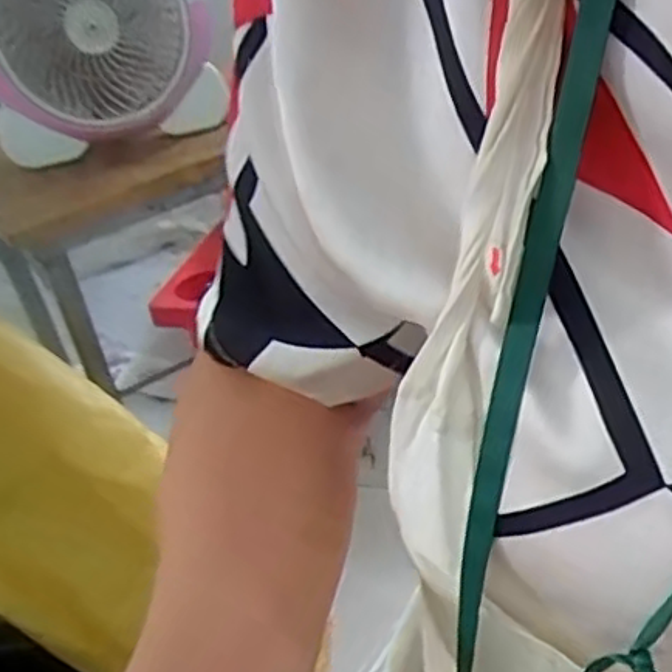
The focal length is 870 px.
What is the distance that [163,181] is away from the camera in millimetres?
969

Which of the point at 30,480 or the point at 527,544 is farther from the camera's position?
the point at 30,480

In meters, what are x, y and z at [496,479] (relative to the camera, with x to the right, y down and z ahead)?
(0.047, 0.042, 0.250)

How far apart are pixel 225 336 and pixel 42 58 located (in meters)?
0.673

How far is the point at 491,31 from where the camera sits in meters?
0.217

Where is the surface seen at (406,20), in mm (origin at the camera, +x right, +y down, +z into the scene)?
(20, -85, 243)

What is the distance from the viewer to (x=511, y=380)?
0.233m

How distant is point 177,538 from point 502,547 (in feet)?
0.463

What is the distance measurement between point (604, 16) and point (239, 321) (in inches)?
8.60

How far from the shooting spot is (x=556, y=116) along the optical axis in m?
0.207

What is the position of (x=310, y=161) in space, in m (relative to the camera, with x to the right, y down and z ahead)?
(-0.007, -0.048, 0.252)

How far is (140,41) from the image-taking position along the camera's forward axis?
96.0 cm

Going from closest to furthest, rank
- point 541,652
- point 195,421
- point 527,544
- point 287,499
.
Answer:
point 527,544 → point 541,652 → point 287,499 → point 195,421

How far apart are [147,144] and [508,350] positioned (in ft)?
2.653

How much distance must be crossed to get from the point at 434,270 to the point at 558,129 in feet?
0.178

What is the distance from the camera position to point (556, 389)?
0.231 meters

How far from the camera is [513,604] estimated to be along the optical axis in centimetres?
27.8

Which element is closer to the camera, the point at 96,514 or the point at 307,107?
the point at 307,107

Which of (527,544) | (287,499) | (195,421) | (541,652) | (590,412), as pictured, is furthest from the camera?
(195,421)

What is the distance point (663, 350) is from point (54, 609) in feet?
2.704

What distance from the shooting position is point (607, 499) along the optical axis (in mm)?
229

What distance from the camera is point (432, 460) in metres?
0.256

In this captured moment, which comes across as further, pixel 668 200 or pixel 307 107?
pixel 307 107
